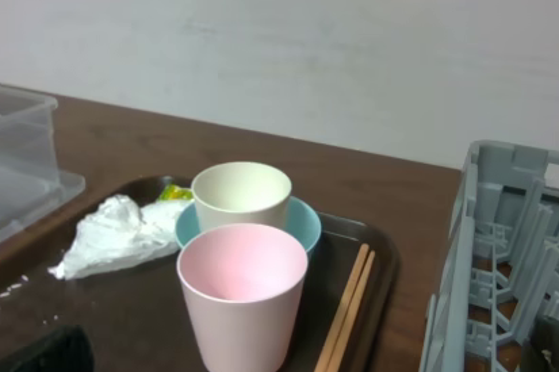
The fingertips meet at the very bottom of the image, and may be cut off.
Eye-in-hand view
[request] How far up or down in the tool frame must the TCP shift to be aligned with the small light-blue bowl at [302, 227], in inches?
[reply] down: 4.2 inches
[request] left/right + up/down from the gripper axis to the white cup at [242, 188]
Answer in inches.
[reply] left: 1.9 inches / down: 2.8 inches
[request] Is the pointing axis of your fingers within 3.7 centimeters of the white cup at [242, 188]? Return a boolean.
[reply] false
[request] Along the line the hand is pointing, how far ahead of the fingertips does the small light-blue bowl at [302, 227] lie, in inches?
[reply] about 10.2 inches
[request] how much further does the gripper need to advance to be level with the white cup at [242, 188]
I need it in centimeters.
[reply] about 25.6 centimeters
